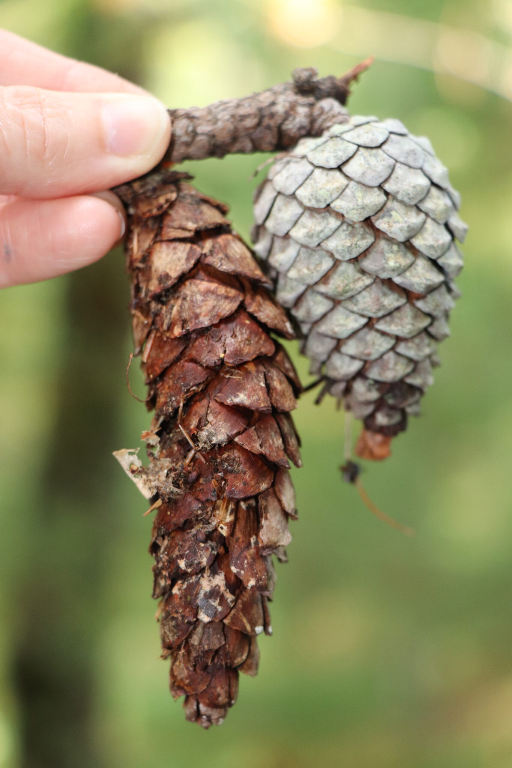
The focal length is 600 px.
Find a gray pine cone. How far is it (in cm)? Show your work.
Location: (364, 263)
Edge pixels: (348, 118), (387, 454)
Size in pixels = sqrt((387 - 348)**2 + (454 - 118)**2) = 338 px
True size ~ 6.4 cm
Distance = focal length * true size / size in pixels = 600 * 6.4 / 338 = 11.4 cm
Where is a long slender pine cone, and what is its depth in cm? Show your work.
Location: (207, 435)
Edge pixels: (184, 174), (223, 716)
Size in pixels = sqrt((223 - 184)**2 + (716 - 174)**2) = 543 px
True size ~ 9.4 cm
Distance = focal length * true size / size in pixels = 600 * 9.4 / 543 = 10.4 cm
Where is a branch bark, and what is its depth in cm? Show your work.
Location: (261, 117)
Edge pixels: (166, 151), (371, 64)
Size in pixels = sqrt((371 - 166)**2 + (151 - 64)**2) = 223 px
True size ~ 4.5 cm
Distance = focal length * true size / size in pixels = 600 * 4.5 / 223 = 12.1 cm
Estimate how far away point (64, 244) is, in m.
0.130
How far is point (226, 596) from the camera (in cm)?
9.9
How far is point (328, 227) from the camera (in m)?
0.109
